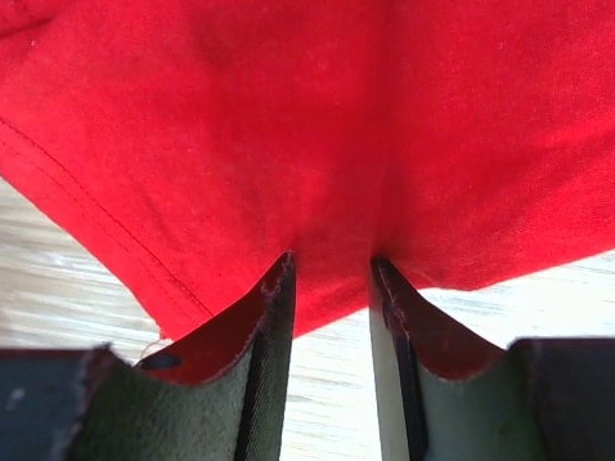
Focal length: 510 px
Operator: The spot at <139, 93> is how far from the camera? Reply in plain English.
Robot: Close to 0.134 meters.
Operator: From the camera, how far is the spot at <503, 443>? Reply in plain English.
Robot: Depth: 0.042 meters.
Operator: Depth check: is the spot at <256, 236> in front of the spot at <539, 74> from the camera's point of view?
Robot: nope
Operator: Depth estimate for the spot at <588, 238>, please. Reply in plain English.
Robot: 0.128 meters from the camera.
